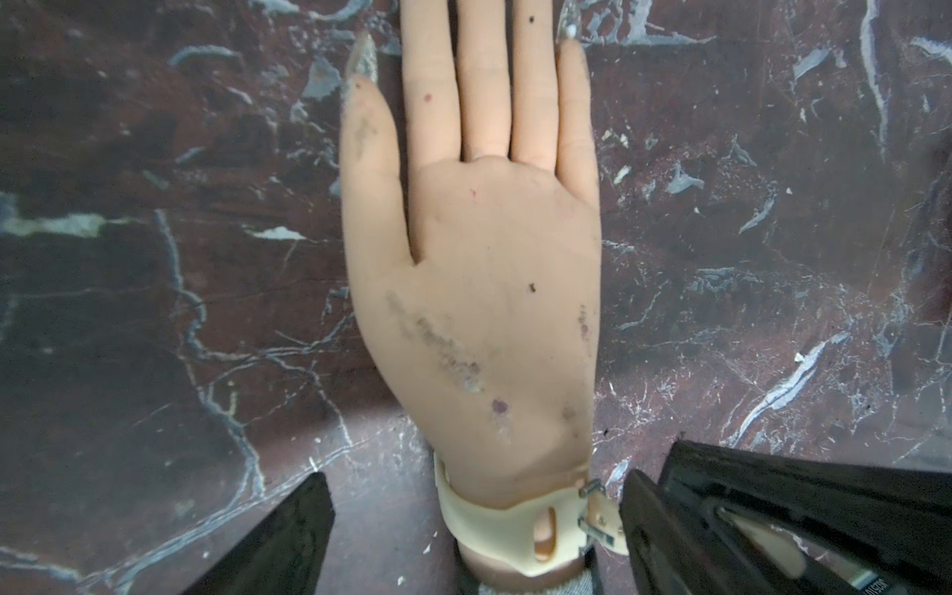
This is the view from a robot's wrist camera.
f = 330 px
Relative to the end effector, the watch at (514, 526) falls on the right.
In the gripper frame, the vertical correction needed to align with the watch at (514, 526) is 1.5cm down.
